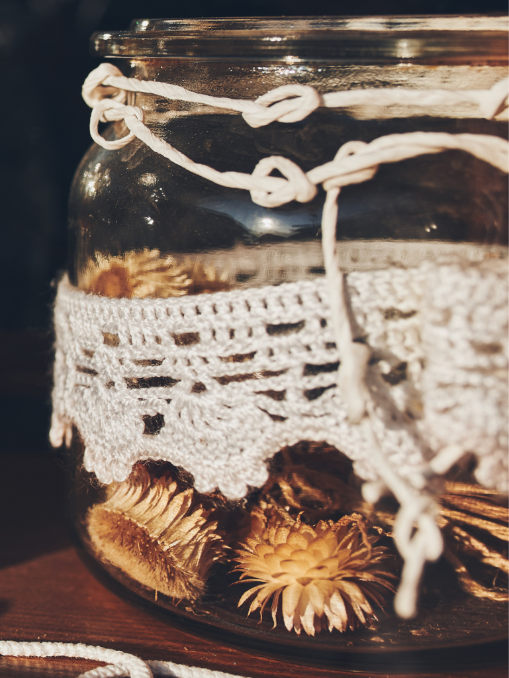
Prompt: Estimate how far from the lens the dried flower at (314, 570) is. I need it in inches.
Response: Roughly 8.1 in.

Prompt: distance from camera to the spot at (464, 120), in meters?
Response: I'd estimate 0.201 m.

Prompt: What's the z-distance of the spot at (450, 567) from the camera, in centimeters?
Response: About 20.8 cm.

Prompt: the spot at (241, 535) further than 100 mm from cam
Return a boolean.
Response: true

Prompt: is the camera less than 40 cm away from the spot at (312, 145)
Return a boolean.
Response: true

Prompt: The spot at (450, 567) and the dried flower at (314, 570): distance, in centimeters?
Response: Close to 3.0 cm.

